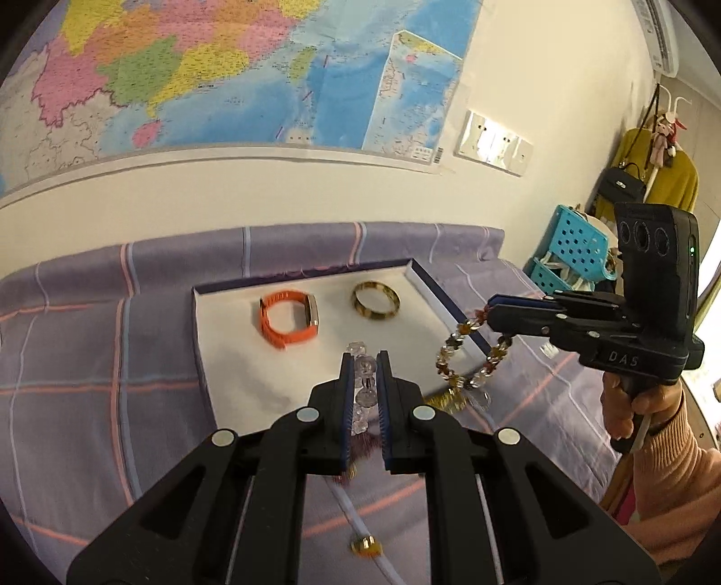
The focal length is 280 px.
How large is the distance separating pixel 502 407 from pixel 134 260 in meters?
0.477

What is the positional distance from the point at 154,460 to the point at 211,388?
8.9 cm

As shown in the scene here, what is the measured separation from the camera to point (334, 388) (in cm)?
9.8

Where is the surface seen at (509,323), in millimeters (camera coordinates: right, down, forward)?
(94, 21, 159)

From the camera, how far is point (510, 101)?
1.250 ft

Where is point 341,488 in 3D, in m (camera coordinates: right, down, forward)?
(-0.016, 0.157, 0.178)

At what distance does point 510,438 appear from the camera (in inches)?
2.50

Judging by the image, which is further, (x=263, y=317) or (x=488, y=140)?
(x=488, y=140)

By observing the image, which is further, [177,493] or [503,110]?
[503,110]

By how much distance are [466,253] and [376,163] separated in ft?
1.020

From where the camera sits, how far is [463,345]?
332 mm

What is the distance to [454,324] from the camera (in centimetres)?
34.5

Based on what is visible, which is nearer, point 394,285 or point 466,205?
point 394,285

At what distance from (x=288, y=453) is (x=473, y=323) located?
5.81 inches

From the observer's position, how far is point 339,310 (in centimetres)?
32.5

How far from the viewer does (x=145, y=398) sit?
0.177m

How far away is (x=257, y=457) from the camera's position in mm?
65
